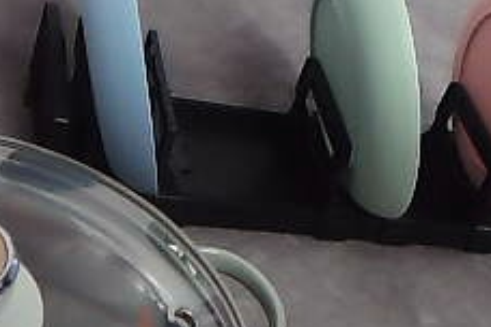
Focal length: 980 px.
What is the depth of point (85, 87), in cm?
60.1
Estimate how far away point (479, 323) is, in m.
0.682
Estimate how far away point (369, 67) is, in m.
0.588
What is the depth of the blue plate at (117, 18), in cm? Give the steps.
True size ≈ 3.1 cm
Edge pixels: (83, 35), (141, 27)
Size in the image = √((141 − 83)² + (35 − 27)²) = 59 px
Depth = focal length × true size ÷ size in the image = 980 × 3.1 ÷ 59 = 51.5 cm
